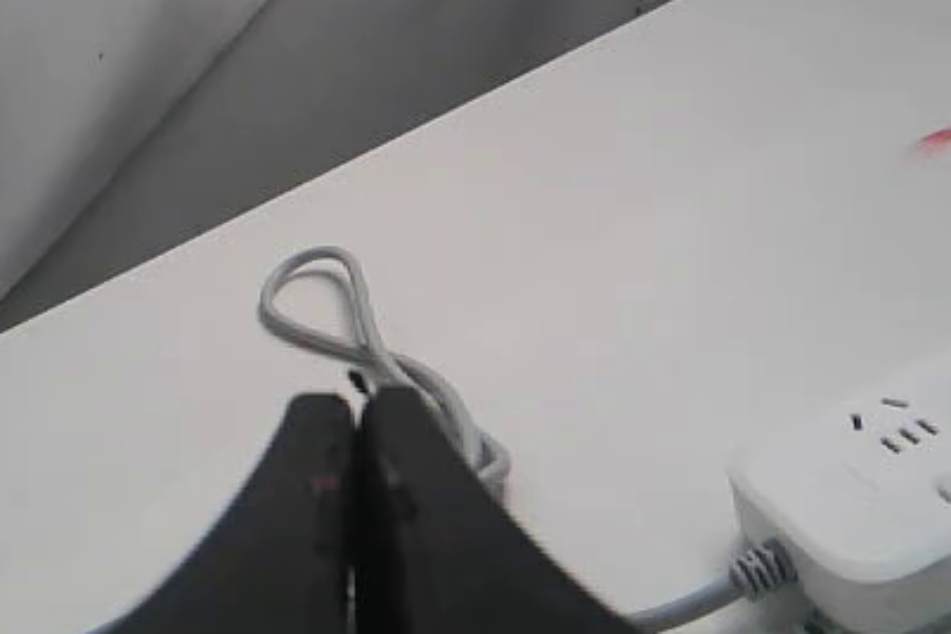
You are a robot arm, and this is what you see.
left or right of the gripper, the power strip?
Right.

